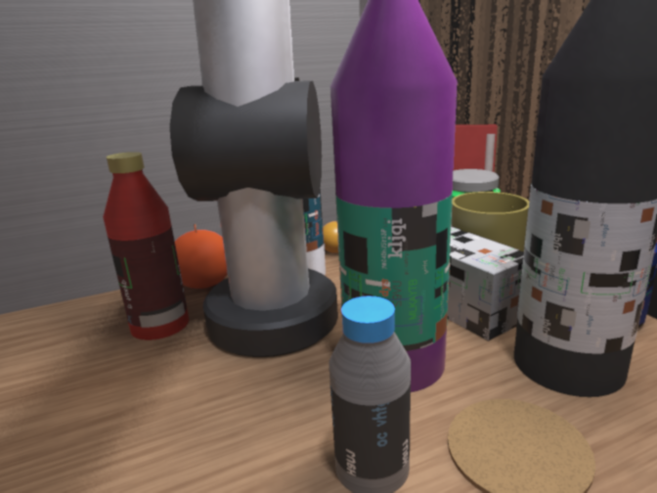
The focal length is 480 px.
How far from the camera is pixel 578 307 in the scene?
343mm

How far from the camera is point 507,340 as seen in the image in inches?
17.44

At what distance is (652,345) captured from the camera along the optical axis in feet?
1.39

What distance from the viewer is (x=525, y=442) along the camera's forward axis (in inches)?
12.75

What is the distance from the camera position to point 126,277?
0.46 metres

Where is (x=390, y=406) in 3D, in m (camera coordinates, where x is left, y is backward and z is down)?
(-0.035, -0.274, 0.091)

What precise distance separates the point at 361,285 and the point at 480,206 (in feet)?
0.94

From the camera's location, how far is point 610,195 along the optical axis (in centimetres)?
30.8

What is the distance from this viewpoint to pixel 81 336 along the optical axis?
0.50m

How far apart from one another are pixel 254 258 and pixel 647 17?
331 mm

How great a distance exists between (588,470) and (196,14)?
1.414ft

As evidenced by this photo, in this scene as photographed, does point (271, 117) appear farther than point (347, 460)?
Yes

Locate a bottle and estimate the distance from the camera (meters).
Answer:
(144, 251), 0.449 meters

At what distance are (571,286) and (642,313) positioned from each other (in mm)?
152

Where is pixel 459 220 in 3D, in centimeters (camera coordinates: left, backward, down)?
(-14.5, -53.0, -2.9)

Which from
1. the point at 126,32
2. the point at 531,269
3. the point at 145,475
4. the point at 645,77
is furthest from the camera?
the point at 126,32

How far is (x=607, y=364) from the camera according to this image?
0.35m

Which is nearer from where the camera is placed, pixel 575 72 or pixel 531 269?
pixel 575 72
